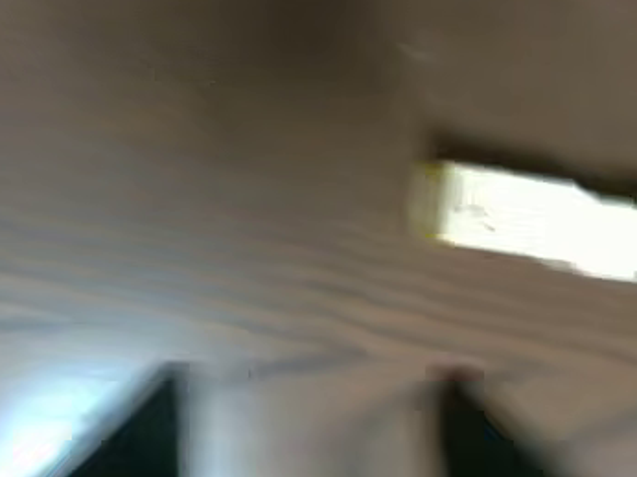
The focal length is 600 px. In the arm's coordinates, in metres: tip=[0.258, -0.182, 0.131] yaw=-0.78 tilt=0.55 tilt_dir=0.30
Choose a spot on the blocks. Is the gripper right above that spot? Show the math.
Blocks: pixel (584, 227)
Spot straight below the gripper: (206, 278)
Offset right in the image: about 0.149 m
Offset up in the image: about 0.021 m
Image right, in the arm's axes = (cos(yaw), sin(yaw)) = (cos(-0.78), sin(-0.78)) = (0.711, -0.703)
Image up, in the arm's axes = (-sin(yaw), cos(yaw)) = (0.703, 0.711)
Move = offset right * image right + offset up * image up = 0.149 * (0.711, -0.703) + 0.021 * (0.703, 0.711) = (0.121, -0.090) m
Goal = tip + move = (0.258, -0.182) + (0.121, -0.090) = (0.379, -0.272) m
Distance to move = sqrt(0.121^2 + (-0.090)^2) = 0.151 m
Lined up (within 0.02 m)? 0.151 >= 0.02, so no
